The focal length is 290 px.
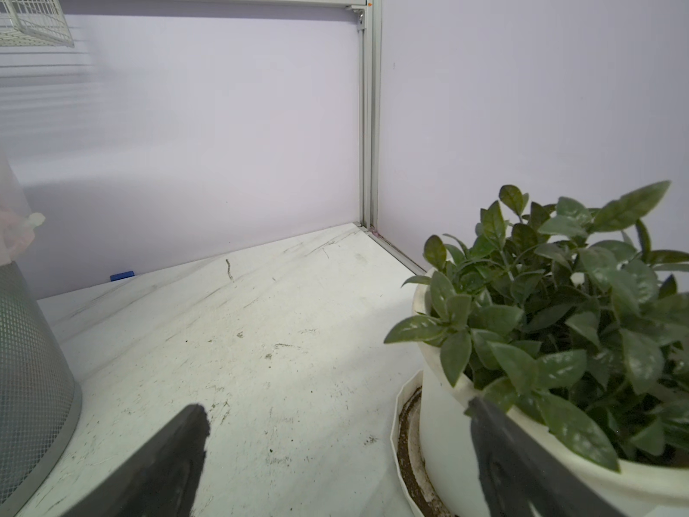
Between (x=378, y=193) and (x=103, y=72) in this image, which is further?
(x=378, y=193)

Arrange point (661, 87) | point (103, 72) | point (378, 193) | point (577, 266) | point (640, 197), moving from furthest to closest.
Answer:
1. point (378, 193)
2. point (103, 72)
3. point (661, 87)
4. point (577, 266)
5. point (640, 197)

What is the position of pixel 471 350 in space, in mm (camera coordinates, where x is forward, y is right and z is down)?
(133, 57, 38)

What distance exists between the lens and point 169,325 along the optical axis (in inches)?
15.41

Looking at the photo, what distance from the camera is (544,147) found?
0.330 m

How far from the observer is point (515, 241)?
17.8 cm

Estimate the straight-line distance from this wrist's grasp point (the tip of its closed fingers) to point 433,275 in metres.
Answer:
0.084

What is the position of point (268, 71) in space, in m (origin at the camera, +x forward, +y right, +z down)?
(0.484, -0.131, -0.301)

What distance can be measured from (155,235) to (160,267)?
0.062 m

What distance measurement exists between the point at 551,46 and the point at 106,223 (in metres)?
0.655

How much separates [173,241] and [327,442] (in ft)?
1.462

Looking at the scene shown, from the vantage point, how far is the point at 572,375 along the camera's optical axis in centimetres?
11.8

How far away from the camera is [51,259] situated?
457mm

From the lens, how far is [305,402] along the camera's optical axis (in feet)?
0.979

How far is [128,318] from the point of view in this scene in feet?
1.331

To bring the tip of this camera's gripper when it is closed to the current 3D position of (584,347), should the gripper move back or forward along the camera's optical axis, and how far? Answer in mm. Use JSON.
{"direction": "forward", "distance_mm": 37}

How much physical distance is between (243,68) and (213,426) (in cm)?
48.6

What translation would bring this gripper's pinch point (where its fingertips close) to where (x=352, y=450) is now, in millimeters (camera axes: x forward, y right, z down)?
(166, 11, 110)

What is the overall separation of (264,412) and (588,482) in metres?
0.253

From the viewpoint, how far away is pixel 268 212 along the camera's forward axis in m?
0.592

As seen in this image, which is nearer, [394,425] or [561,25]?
[394,425]

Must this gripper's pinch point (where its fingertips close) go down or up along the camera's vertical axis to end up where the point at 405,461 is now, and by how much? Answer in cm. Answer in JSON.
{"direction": "down", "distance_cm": 11.0}

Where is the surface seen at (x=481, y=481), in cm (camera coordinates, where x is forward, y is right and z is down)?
(9.3, 4.2, 6.4)

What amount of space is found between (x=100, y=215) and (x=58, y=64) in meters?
0.202

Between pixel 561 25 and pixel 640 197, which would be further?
pixel 561 25

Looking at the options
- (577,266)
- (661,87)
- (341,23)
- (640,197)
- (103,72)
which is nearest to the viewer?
(640,197)

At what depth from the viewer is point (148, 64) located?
0.412 m
